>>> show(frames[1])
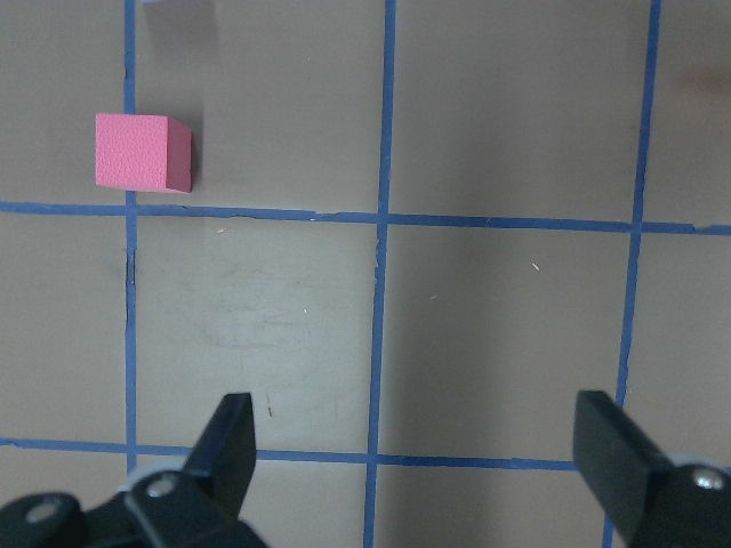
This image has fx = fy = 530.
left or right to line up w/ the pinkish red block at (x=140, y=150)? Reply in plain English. To center on the pinkish red block at (x=140, y=150), the arm must translate left.
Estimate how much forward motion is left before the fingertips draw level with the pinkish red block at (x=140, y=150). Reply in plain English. The remaining forward travel before the fingers are even with the pinkish red block at (x=140, y=150) is 302 millimeters.
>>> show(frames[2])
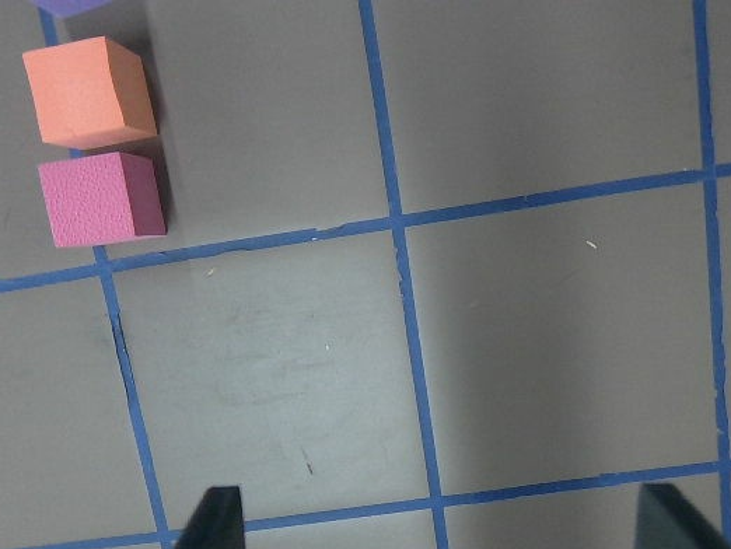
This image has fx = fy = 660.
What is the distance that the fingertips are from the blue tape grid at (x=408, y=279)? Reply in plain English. Measured from the fingertips, the blue tape grid at (x=408, y=279) is 371 millimeters away.
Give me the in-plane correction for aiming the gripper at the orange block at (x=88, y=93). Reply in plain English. To point right at the orange block at (x=88, y=93), I need to shift 228 millimeters left and 141 millimeters up.
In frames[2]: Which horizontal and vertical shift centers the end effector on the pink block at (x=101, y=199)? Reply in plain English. In the plane perpendicular to the gripper's axis, the tool must move to align with the pink block at (x=101, y=199) by 223 millimeters left and 69 millimeters up.
